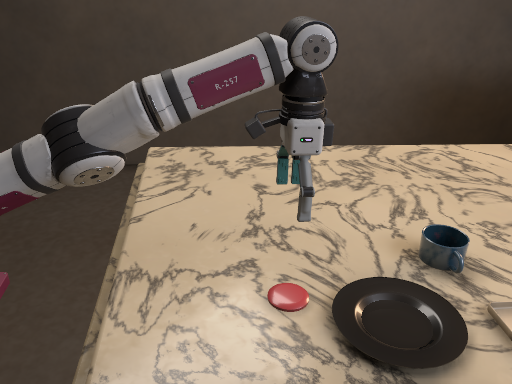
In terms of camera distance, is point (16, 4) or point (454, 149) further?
point (16, 4)

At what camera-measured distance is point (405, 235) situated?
1.15 m

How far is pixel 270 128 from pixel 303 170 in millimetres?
2908

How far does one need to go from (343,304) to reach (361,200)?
19.02 inches

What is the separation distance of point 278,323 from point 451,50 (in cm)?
319.2

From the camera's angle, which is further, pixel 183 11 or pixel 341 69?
pixel 341 69

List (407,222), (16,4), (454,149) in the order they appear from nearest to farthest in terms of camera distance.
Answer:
(407,222), (454,149), (16,4)

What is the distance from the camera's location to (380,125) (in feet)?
11.94

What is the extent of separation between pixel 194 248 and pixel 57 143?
497 millimetres

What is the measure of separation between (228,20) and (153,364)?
281.3cm

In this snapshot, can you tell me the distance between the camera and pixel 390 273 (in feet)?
3.31

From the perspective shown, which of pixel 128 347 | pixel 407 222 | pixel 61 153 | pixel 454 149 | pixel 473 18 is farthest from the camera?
pixel 473 18

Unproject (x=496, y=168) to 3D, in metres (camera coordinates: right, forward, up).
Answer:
(0.796, 1.551, 0.078)

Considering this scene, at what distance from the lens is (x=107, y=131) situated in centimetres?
61.9

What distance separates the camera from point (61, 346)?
6.296 ft

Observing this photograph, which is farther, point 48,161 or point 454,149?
point 454,149

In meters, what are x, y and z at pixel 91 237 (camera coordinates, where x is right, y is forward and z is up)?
(-0.934, 2.661, -0.258)

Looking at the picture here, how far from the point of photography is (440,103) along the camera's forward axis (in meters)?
3.61

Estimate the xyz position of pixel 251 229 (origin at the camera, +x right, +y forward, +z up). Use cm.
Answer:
(-1.1, 115.3, -9.2)

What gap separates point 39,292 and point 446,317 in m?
1.95

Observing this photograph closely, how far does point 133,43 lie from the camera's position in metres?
3.18

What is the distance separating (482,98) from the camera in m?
3.63

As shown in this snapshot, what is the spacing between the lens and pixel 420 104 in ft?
11.79
